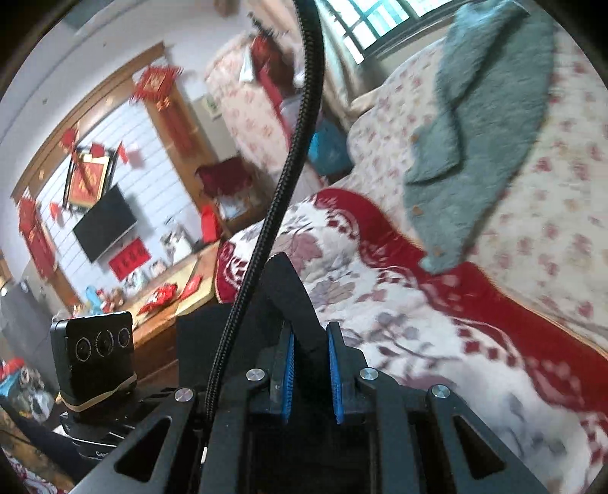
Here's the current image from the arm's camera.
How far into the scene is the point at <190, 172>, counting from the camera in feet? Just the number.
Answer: 5
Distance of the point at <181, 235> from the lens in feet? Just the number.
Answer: 6
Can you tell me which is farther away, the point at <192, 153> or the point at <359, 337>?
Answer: point at <192, 153>
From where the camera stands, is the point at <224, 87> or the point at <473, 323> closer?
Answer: point at <473, 323>
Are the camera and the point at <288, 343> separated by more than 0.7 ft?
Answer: No.
